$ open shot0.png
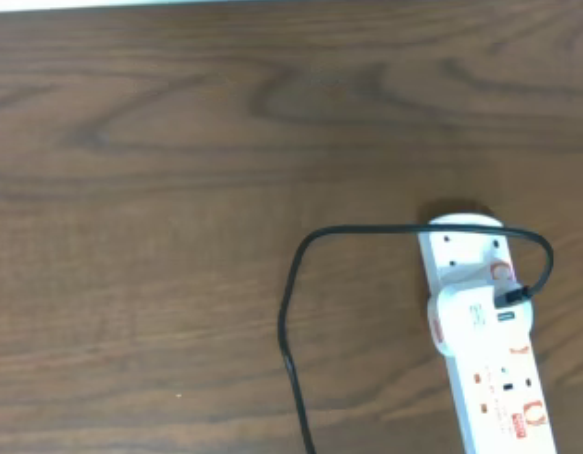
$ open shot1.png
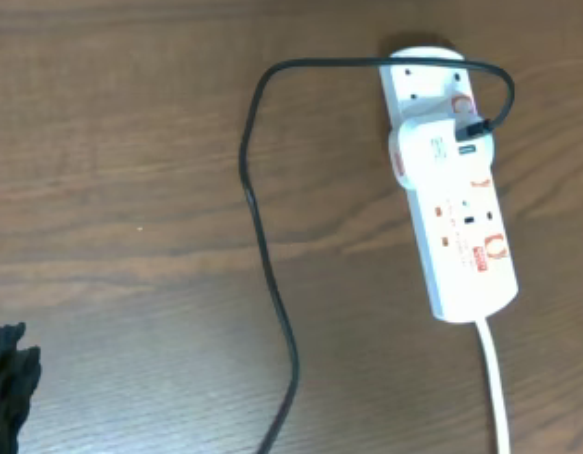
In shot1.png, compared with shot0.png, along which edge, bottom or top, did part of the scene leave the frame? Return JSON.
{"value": "top"}
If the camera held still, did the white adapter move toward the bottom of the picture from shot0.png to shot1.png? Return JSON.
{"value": "no"}
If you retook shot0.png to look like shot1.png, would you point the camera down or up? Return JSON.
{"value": "down"}
